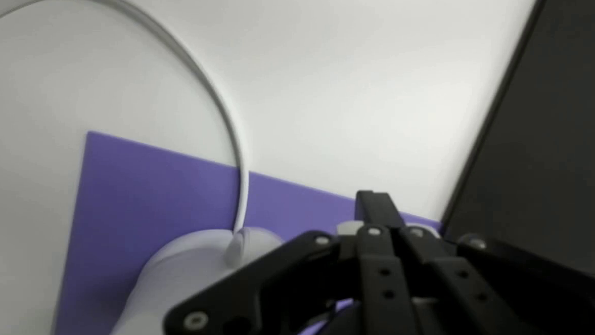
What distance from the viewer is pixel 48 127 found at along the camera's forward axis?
27.4 centimetres

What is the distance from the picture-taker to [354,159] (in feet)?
0.98

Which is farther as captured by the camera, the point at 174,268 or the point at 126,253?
the point at 126,253

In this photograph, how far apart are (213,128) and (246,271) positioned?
19.3cm

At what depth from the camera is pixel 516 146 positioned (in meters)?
0.30

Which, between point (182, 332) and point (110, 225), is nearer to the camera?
point (182, 332)

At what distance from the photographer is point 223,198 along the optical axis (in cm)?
29.7

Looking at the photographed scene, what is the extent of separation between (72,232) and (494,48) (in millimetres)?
355

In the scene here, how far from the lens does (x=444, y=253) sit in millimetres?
111

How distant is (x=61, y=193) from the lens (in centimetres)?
28.8

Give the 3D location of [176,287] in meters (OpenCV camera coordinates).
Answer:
(-0.075, 0.074, 0.232)

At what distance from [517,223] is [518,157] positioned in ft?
0.20

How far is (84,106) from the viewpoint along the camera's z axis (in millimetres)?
271

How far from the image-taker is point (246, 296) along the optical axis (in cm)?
9.4

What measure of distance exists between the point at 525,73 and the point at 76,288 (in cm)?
39.7

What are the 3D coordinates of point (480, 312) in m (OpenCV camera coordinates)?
(0.040, 0.032, 0.081)

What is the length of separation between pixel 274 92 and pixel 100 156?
0.448 ft

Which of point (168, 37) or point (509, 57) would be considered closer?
point (168, 37)

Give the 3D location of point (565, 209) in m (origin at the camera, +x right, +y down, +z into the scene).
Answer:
(0.234, 0.037, 0.321)

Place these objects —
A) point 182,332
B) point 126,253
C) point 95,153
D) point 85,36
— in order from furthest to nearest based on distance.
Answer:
1. point 126,253
2. point 95,153
3. point 85,36
4. point 182,332

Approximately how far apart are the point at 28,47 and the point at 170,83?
0.09 m

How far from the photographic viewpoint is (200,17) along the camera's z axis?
0.856ft

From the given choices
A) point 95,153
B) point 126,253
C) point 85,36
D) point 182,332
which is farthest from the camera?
point 126,253
